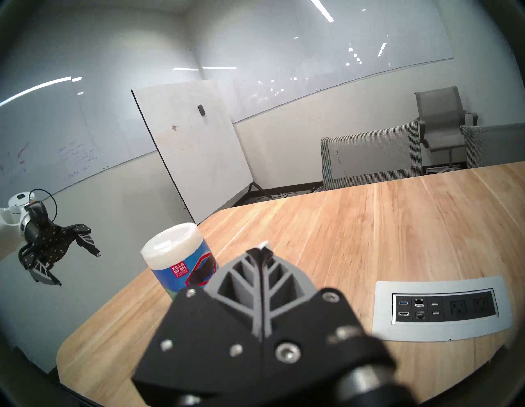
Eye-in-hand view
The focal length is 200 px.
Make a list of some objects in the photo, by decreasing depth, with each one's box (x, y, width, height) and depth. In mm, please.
wall-mounted whiteboard: [187, 0, 266, 122]; 2232 mm
white rolling whiteboard: [133, 80, 120, 144]; 2110 mm
gray mesh office chair: [415, 86, 62, 88]; 1554 mm
gray mesh office chair: [321, 122, 101, 69]; 784 mm
disinfecting wipes canister: [141, 223, 76, 75]; 309 mm

